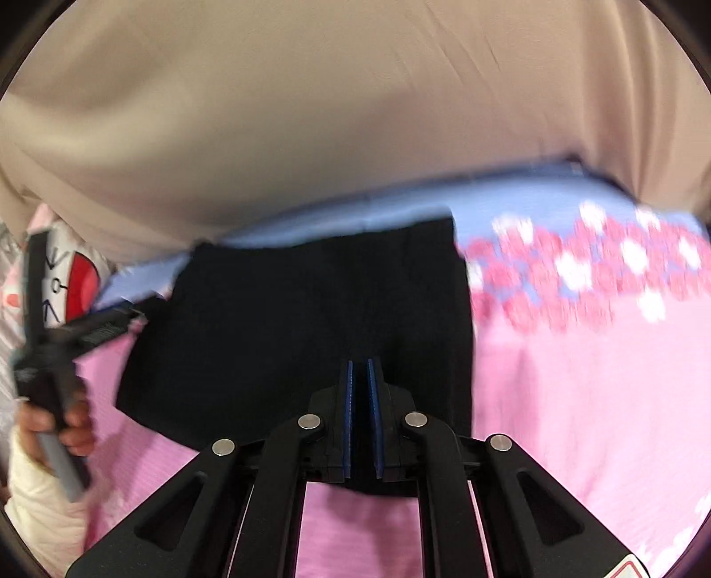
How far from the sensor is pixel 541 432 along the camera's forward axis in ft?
0.383

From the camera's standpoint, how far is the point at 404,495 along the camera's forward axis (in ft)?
0.387

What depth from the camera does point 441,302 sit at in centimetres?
16.9

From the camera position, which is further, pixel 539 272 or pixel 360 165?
pixel 360 165

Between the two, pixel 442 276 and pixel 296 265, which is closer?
pixel 442 276

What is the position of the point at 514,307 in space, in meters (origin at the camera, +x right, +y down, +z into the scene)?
(0.109, 0.008, 0.173)

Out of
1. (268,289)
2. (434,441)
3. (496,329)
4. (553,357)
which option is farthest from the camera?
(268,289)

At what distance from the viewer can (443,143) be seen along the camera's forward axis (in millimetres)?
210

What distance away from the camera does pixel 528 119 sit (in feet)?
0.554

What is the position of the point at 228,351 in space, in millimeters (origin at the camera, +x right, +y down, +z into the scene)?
(-101, 42, 192)

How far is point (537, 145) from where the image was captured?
19.8 centimetres

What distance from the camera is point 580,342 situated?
139mm

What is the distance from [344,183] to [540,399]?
257mm

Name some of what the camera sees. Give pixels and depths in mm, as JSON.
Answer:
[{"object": "pants", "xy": [311, 320], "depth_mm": 185}]

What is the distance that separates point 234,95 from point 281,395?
0.761 feet

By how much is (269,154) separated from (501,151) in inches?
8.74

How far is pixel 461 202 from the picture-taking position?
25.5 cm

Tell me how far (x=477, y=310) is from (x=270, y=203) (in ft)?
0.827
